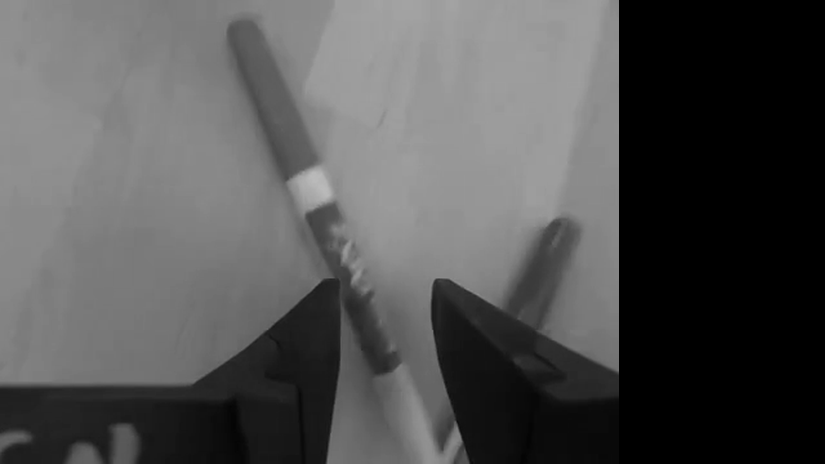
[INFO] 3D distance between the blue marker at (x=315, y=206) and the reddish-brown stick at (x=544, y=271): 8 cm
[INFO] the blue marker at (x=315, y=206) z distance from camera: 12 cm
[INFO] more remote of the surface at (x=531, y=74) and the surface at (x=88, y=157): The surface at (x=531, y=74)
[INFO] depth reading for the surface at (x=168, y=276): 12 cm
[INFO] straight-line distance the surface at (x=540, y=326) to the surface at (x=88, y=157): 14 cm
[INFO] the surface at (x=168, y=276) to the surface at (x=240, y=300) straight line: 2 cm
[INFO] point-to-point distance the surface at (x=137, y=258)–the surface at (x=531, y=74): 14 cm
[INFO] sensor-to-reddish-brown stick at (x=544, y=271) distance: 13 cm
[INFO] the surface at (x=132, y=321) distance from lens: 12 cm
